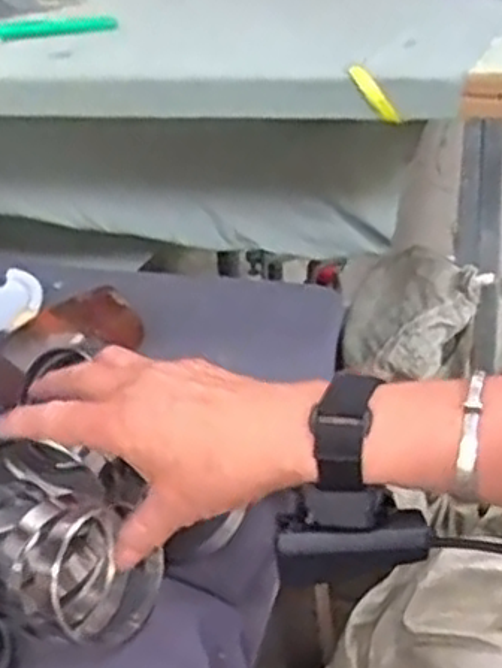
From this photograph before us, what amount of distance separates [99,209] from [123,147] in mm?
65

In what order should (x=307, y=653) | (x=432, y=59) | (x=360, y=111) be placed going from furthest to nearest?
(x=307, y=653), (x=432, y=59), (x=360, y=111)

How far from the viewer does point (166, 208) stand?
76.2 cm

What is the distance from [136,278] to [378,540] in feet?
1.377

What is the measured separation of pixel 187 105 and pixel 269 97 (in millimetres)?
51

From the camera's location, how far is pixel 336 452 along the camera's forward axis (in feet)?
1.297

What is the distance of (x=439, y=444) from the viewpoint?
0.387 m

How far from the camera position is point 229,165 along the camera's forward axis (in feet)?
2.350

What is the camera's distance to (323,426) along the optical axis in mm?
401

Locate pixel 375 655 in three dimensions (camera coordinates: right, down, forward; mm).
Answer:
(88, 229, 624)

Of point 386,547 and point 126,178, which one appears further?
point 126,178

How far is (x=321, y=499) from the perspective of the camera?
0.391 m

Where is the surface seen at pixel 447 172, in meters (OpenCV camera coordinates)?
(0.387, -0.315, 1.791)

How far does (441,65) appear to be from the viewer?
0.738 metres

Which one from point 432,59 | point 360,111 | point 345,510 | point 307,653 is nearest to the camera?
point 345,510

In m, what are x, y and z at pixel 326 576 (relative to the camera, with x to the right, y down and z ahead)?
(0.034, 0.109, 0.399)

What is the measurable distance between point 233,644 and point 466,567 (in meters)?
0.223

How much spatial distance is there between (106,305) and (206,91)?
0.507 feet

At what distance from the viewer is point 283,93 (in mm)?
568

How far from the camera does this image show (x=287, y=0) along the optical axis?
0.797 meters

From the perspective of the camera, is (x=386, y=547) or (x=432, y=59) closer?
(x=386, y=547)

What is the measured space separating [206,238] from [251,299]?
0.074m

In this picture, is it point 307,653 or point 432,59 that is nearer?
point 432,59
